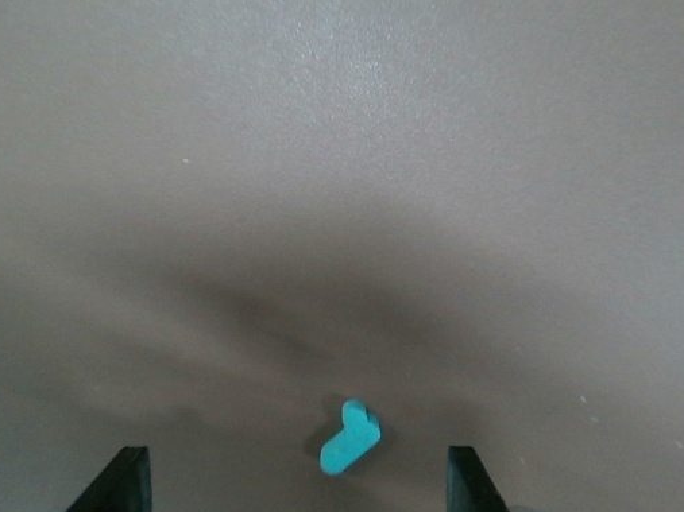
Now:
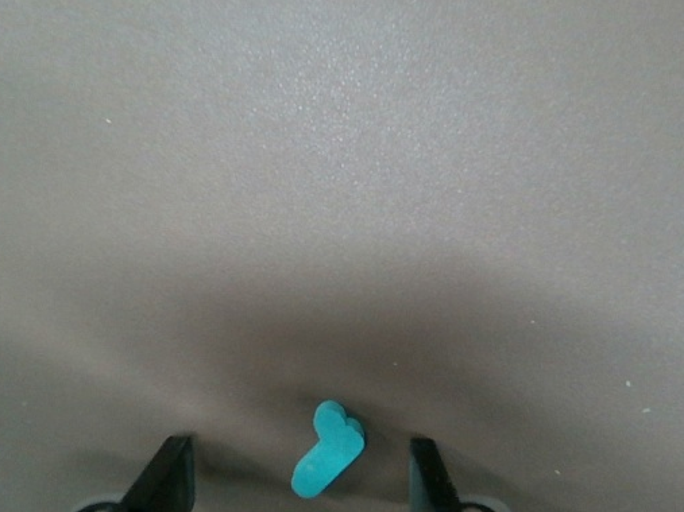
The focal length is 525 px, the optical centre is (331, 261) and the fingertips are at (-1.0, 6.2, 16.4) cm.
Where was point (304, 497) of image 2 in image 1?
[329, 473]
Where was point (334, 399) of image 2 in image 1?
[356, 397]
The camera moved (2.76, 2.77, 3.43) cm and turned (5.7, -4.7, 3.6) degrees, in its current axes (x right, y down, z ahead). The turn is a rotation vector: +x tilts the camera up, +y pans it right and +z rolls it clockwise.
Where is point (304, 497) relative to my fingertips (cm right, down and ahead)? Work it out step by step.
Match in image 1: (329, 473)
Lens distortion: small
Without the rotation = (329, 473) rotated by (-5.7, 4.7, -3.6) degrees = (389, 536)
Shift in x = 389 - 304 = 85 px
Pixels from centre = 389 - 331 = 58 px
Depth = (focal length × move right - pixels from centre × move ahead) / shift = (525 × 2.76 - 58 × 3.43) / 85 = (1449 - 198.94) / 85 = 1250.06 / 85 = 14.7 cm
Right of the camera = (x - centre x) × depth / focal length = (304 - 331) × 14.7 / 525 = -0.8 cm
Down from the camera = (y - centre y) × depth / focal length = (497 - 261) × 14.7 / 525 = 6.6 cm
Offset = (right, down, depth) - fingertips = (-0.8, 6.6, 14.7) - (-1.0, 6.2, 16.4) = (0.2, 0.4, -1.7) cm
Would the fingertips close on that exact spot? yes
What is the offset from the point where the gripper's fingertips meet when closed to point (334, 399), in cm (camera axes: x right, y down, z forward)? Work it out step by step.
Match in image 1: (356, 397)
Lens distortion: small
Without the rotation = (356, 397) rotated by (-5.7, 4.7, -3.6) degrees = (411, 452)
Shift in x = 411 - 334 = 77 px
Pixels from centre = 411 - 331 = 80 px
Depth = (focal length × move right - pixels from centre × move ahead) / shift = (525 × 2.76 - 80 × 3.43) / 77 = (1449 - 274.4) / 77 = 1174.6 / 77 = 15.3 cm
Right of the camera = (x - centre x) × depth / focal length = (334 - 331) × 15.3 / 525 = 0.1 cm
Down from the camera = (y - centre y) × depth / focal length = (399 - 261) × 15.3 / 525 = 4.0 cm
Offset = (right, down, depth) - fingertips = (0.1, 4.0, 15.3) - (-1.0, 6.2, 16.4) = (1.1, -2.2, -1.1) cm
Would the fingertips close on that exact spot? no
